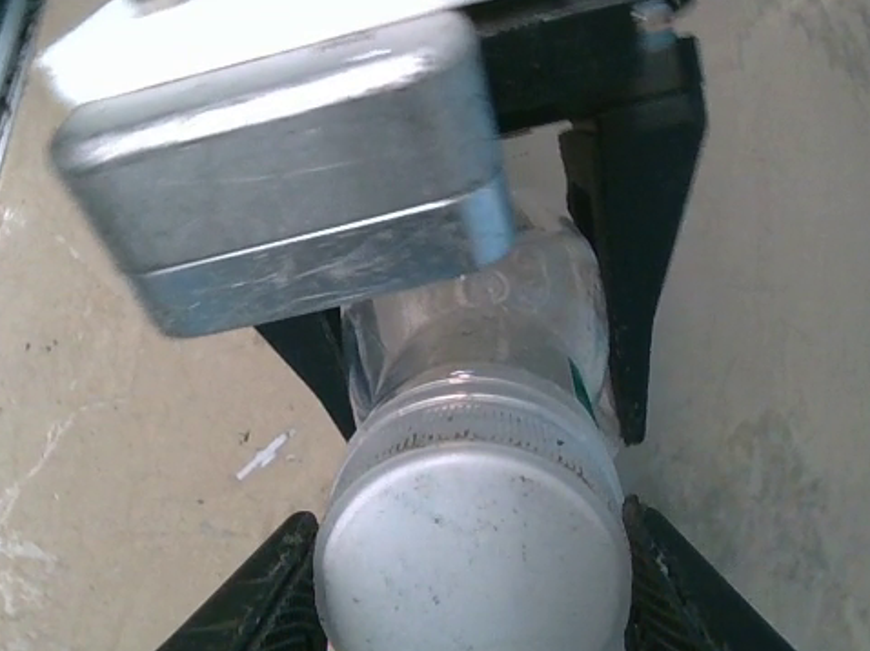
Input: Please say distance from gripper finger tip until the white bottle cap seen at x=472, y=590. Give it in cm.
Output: 1.4
